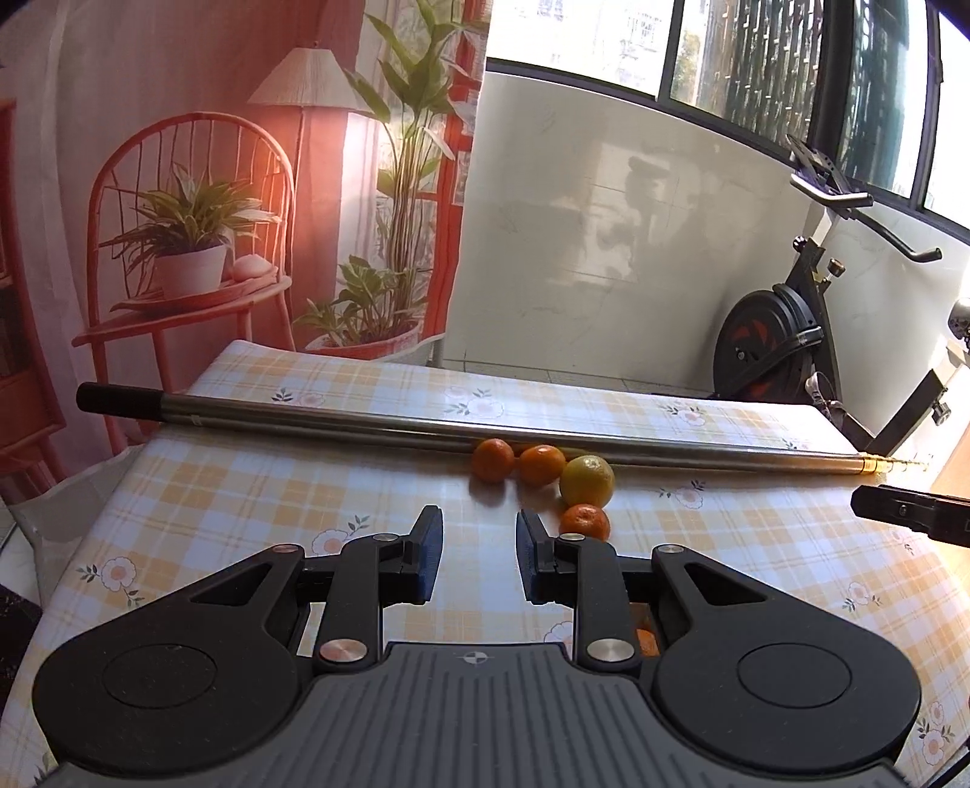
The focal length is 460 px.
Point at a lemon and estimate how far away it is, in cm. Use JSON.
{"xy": [587, 480], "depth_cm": 35.3}
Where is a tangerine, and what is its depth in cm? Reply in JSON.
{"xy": [493, 458], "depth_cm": 37.4}
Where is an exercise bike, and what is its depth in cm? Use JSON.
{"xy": [776, 348], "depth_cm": 113.0}
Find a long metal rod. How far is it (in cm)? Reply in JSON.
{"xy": [113, 400], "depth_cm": 35.8}
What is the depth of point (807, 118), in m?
1.224
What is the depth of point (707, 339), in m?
1.586
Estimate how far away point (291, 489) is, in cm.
33.9
